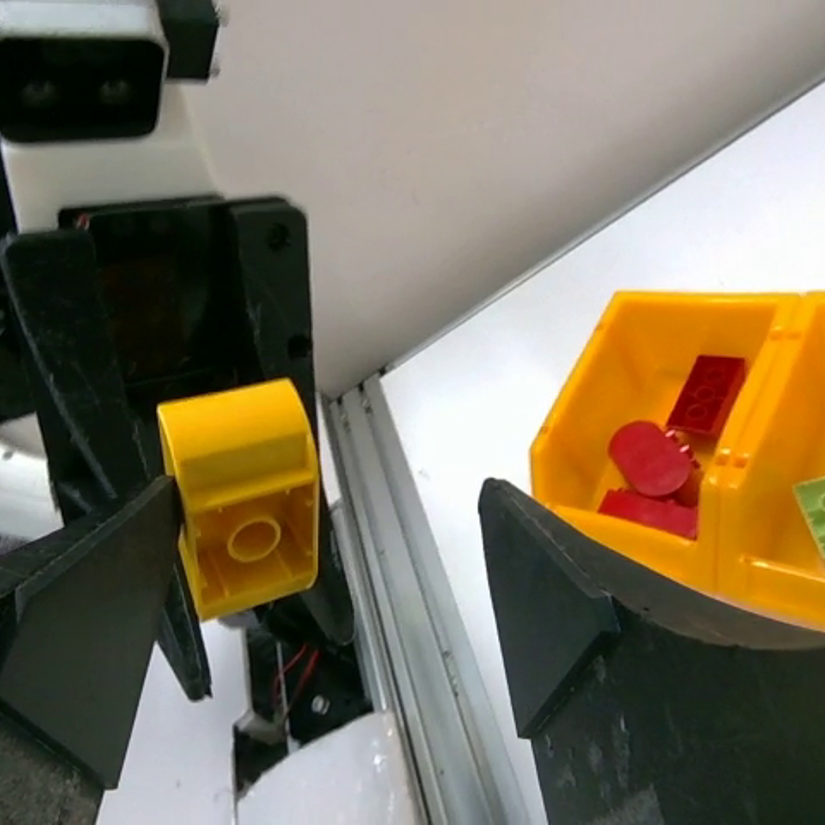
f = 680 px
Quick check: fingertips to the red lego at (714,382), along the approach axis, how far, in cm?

Close to 22.5 cm.

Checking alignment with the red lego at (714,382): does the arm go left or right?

I'd say right.

